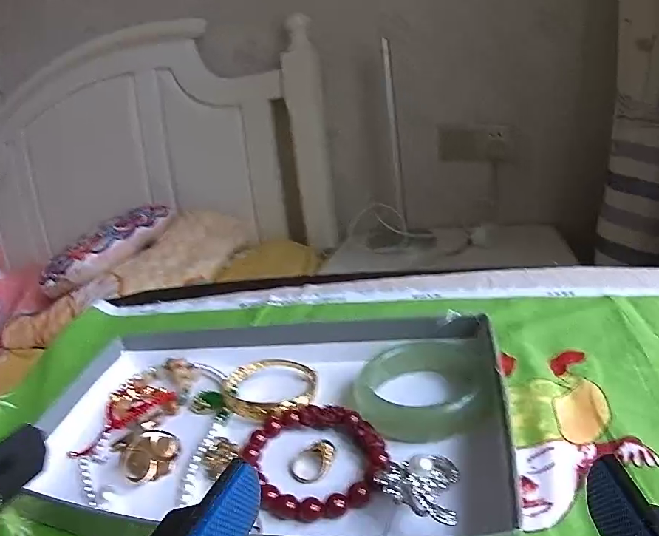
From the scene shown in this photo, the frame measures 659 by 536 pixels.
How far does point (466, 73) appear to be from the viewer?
942 mm

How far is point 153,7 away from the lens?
3.509 ft

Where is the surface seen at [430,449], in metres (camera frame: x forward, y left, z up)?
(0.214, -0.050, -0.092)

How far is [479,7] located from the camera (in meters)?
0.877

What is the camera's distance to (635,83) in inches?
23.73

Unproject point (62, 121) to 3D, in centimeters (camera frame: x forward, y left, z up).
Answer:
(123.0, 87.3, 49.4)

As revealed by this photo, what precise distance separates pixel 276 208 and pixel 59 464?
3.097ft

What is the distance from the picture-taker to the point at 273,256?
3.467 ft

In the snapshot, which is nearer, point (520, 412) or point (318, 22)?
point (520, 412)

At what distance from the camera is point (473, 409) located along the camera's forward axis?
21.7 cm

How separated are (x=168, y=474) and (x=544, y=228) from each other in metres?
0.979

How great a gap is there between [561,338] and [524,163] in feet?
2.625

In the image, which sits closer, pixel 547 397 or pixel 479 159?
pixel 547 397

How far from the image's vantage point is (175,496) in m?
0.213

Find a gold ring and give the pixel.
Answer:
(315, 458)

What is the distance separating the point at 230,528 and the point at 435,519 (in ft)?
0.385

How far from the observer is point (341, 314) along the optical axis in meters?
0.385

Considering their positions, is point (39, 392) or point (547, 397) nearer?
point (547, 397)

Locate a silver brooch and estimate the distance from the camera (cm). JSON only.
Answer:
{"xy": [425, 484], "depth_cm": 17.2}
